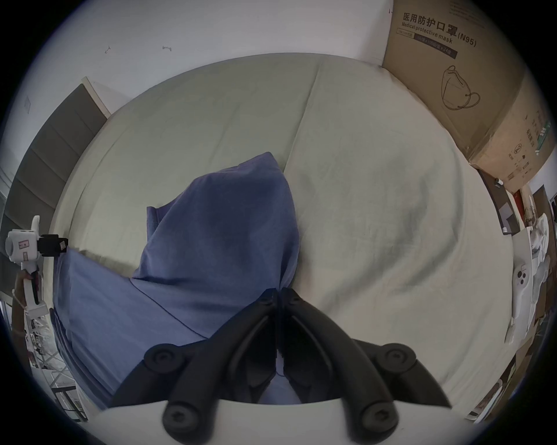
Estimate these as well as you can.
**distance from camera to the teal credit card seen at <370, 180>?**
I can't find the teal credit card in this picture.

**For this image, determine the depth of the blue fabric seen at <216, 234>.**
It's about 132mm away.

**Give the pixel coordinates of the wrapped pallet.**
This image doesn't seem to have a wrapped pallet in it.

